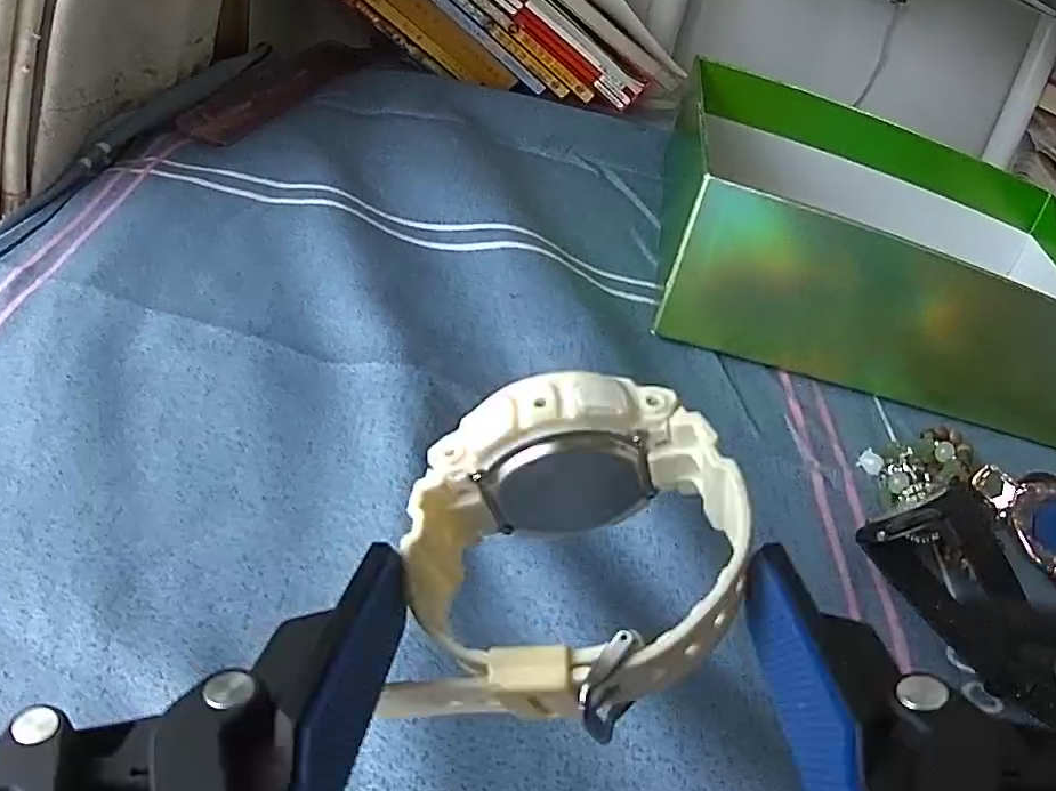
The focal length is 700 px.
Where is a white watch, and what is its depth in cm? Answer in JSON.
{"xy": [563, 451], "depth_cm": 12.5}
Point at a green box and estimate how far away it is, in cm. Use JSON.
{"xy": [836, 245], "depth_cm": 24.5}
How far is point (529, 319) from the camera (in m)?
0.270
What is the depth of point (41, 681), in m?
0.124
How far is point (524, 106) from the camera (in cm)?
44.0
